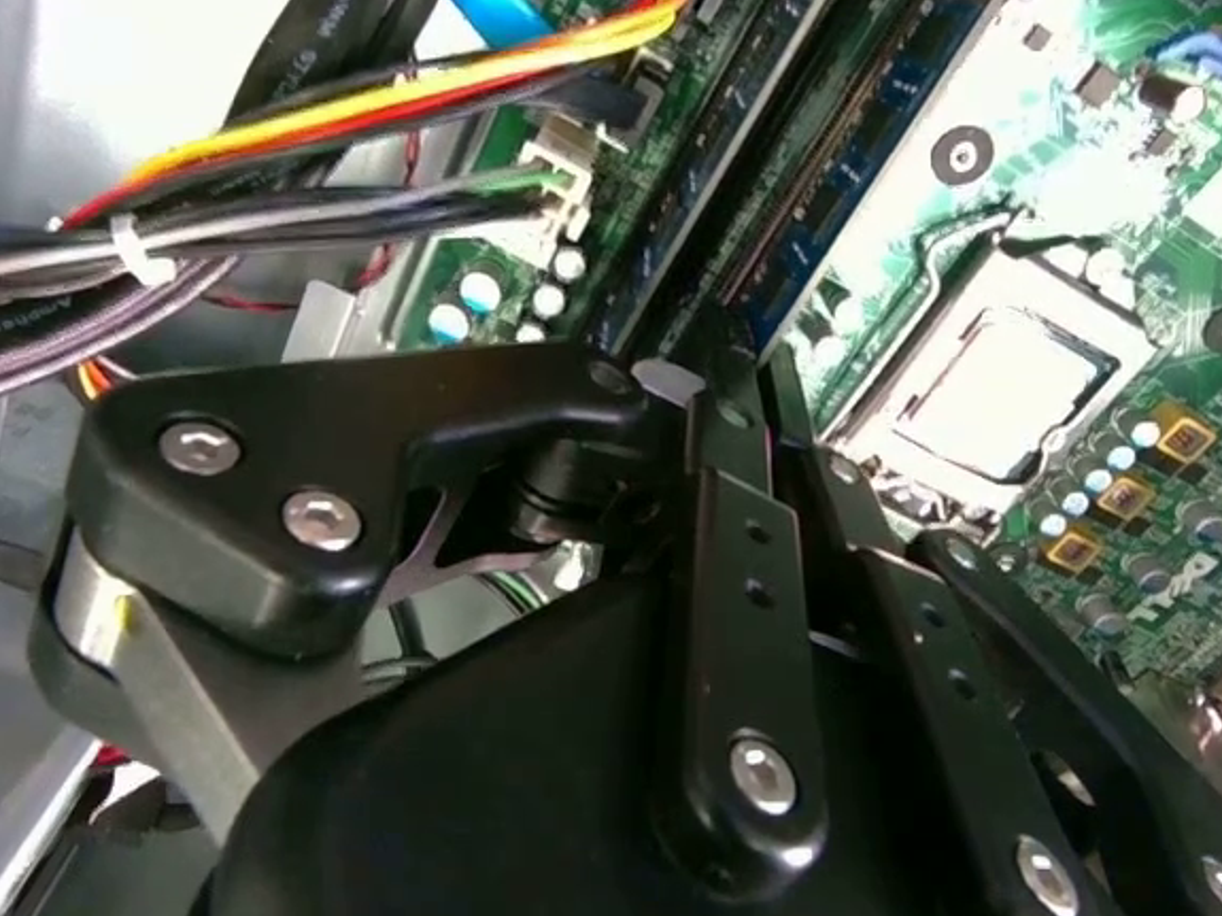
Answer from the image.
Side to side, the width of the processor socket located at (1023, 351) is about 5.3 centimetres.
